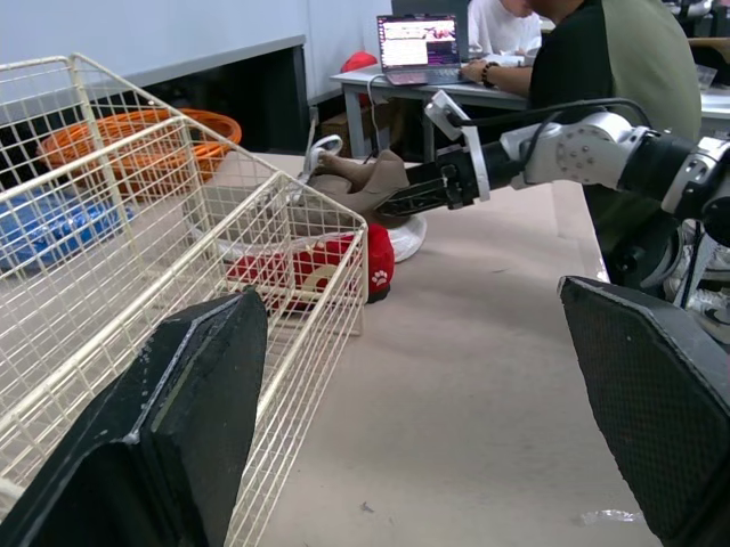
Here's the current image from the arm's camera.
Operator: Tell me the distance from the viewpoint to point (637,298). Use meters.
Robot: 0.078 m.
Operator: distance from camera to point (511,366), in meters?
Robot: 0.354 m.
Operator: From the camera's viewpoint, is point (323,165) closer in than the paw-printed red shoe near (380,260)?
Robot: No.
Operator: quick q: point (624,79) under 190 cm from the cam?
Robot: Yes.
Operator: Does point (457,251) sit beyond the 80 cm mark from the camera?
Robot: No.
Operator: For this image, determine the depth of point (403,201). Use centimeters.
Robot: 43.6 cm.
